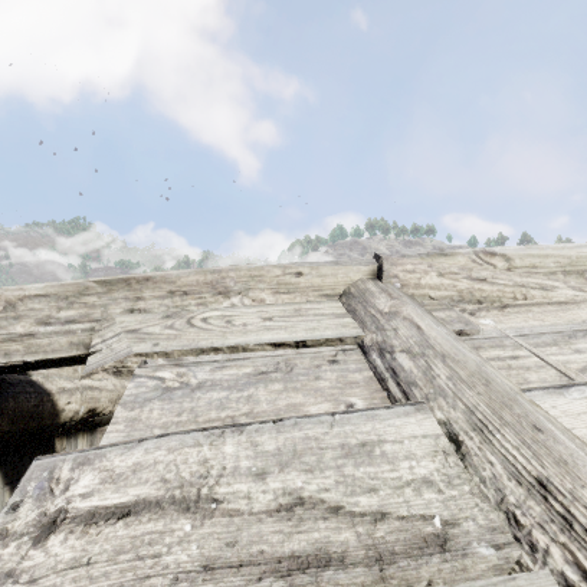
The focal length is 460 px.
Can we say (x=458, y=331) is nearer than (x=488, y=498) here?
No

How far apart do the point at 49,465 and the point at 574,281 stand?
8.64 ft

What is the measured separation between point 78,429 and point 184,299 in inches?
92.6

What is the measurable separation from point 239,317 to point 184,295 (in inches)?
14.9

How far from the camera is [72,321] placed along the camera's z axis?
2450mm

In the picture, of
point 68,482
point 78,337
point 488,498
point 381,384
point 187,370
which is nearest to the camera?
point 488,498

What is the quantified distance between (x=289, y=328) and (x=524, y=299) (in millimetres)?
1300

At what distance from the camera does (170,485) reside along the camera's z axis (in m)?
1.18

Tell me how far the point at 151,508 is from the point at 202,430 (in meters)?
0.30

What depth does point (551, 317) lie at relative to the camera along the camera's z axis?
7.23 ft

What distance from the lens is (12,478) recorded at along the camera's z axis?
120 inches

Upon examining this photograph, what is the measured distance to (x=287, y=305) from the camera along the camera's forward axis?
246 cm

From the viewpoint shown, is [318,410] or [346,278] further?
[346,278]

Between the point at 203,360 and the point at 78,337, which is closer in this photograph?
the point at 203,360

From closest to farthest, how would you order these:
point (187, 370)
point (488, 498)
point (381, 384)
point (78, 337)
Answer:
point (488, 498) → point (381, 384) → point (187, 370) → point (78, 337)

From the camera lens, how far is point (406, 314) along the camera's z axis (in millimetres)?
2003

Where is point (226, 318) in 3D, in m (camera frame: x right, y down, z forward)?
(-0.33, 0.13, 2.32)

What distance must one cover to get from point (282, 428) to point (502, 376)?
756 mm

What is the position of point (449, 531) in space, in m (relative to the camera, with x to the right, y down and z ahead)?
(0.33, 0.51, 0.97)

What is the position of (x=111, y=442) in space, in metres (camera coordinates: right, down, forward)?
(-0.56, 0.46, 1.42)

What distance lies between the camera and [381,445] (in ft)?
4.10

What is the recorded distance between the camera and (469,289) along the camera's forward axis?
244 cm

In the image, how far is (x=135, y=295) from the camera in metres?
2.50
